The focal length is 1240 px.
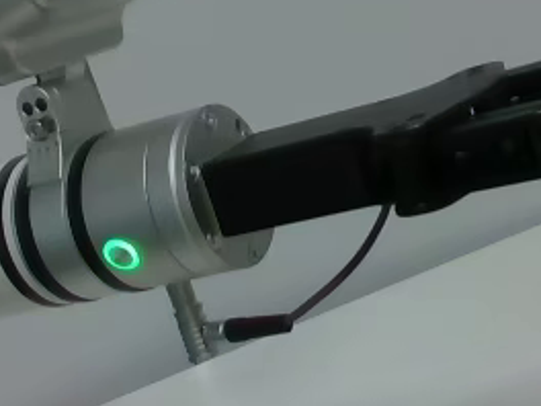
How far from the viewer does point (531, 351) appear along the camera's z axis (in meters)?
0.645

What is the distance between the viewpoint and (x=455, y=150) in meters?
0.375

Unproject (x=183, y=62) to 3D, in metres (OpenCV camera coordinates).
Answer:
(-0.053, -0.086, 0.756)

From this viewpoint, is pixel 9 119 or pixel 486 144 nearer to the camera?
pixel 486 144

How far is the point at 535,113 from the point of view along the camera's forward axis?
0.365 meters

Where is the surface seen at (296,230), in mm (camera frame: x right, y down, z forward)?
(17, 18, 802)

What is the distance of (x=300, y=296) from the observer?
0.806 m

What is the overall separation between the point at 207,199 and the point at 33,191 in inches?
2.60

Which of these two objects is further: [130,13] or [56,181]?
[130,13]

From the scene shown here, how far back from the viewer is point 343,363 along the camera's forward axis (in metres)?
0.711

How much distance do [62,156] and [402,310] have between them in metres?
0.380

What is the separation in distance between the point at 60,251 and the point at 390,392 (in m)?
0.283

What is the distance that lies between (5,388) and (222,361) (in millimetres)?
133

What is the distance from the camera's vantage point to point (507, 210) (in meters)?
0.819

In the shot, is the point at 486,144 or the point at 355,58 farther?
the point at 355,58

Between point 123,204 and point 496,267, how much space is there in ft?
1.363

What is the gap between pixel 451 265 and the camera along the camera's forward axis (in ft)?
2.641

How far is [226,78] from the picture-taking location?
2.507 ft

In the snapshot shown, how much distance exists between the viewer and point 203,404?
0.723 m

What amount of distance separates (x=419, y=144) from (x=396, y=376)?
321 millimetres

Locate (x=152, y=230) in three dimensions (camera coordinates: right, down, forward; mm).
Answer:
(-38, 9, 403)
